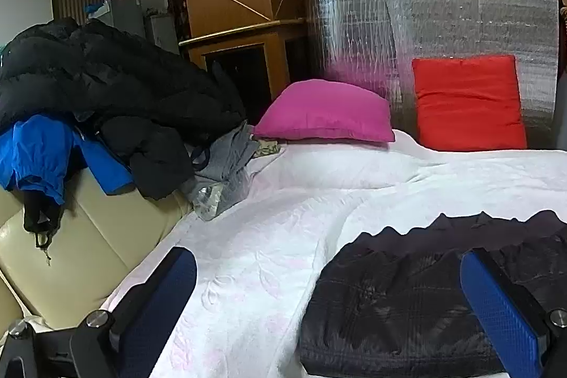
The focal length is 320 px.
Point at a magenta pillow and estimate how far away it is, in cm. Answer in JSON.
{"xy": [314, 108], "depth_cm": 86.2}
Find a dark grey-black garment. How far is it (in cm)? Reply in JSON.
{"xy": [387, 312], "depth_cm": 37.3}
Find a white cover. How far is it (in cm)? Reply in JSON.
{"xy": [229, 367], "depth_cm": 36.7}
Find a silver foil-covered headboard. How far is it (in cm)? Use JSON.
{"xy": [369, 30], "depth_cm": 113.5}
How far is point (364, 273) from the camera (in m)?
0.449
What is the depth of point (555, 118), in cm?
106.8
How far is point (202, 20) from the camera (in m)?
1.054
